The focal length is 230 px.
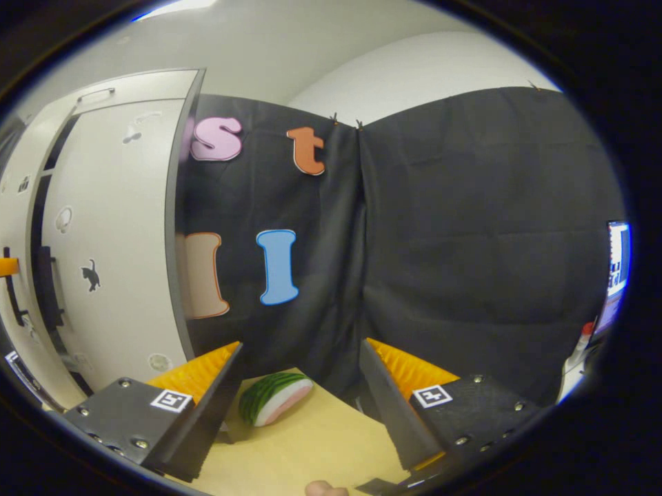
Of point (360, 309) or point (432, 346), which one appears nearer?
point (432, 346)

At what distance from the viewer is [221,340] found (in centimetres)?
64.0

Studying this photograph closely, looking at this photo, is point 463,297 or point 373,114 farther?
point 373,114

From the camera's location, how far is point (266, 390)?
482mm

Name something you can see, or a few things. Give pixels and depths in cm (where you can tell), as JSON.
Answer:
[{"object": "watermelon slice", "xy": [274, 398], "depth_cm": 46.3}, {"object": "light wooden table", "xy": [305, 448]}, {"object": "black cloth wall", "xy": [464, 234], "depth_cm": 68.8}, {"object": "cabinet", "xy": [146, 83]}]

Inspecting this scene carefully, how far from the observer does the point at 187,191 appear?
583 mm

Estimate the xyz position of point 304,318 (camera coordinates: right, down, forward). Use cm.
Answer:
(-9.9, 31.8, 83.3)

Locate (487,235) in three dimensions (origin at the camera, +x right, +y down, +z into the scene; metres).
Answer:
(0.543, -0.052, 0.625)

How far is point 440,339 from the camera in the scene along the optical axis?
704 mm

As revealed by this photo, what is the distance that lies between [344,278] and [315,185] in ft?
1.528

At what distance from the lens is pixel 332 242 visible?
2.983 feet

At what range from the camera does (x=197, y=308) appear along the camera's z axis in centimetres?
59.5

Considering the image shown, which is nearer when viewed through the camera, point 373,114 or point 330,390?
point 330,390

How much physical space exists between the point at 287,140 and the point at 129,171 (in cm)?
70.8

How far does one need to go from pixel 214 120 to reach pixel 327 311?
3.283ft

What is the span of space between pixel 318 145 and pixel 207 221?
610 millimetres

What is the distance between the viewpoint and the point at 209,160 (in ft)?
2.055

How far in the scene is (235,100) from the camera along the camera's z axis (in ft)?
2.250
